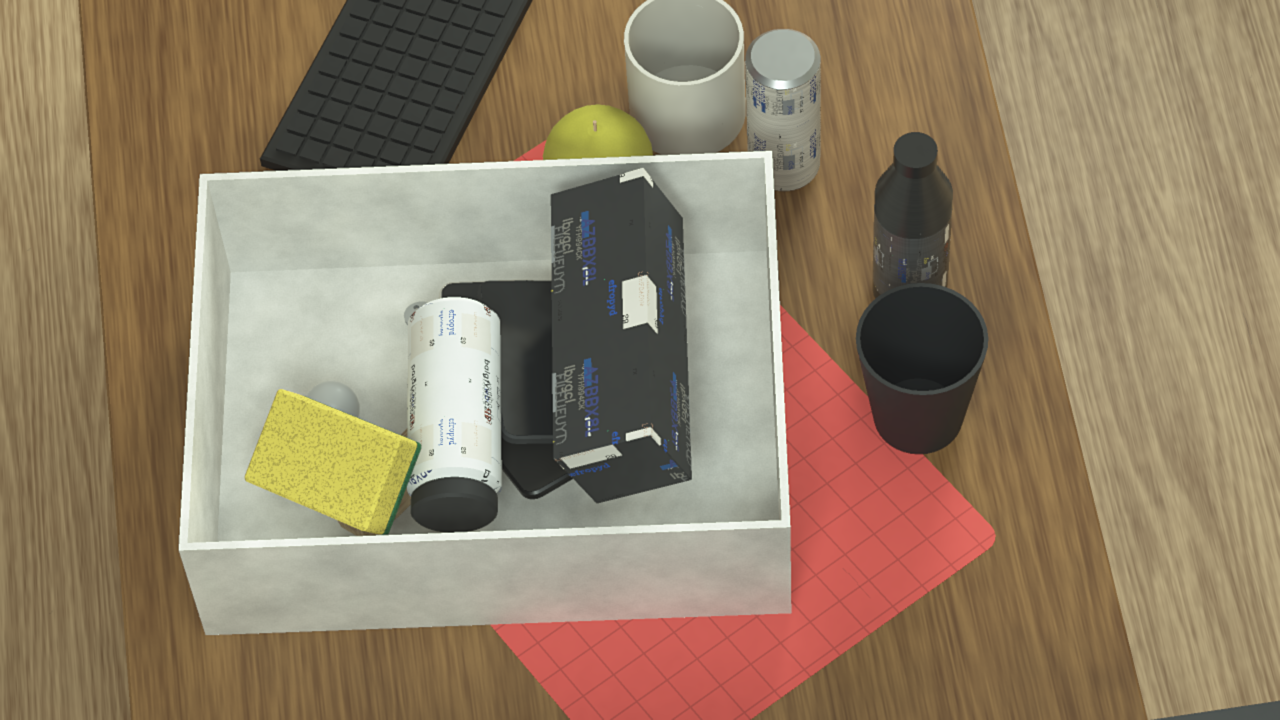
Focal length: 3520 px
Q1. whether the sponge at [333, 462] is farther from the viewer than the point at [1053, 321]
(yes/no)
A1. no

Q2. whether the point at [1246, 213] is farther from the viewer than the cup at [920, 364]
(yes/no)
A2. yes

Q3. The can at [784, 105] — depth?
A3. 8.2ft

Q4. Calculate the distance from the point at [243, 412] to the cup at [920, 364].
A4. 1.6ft

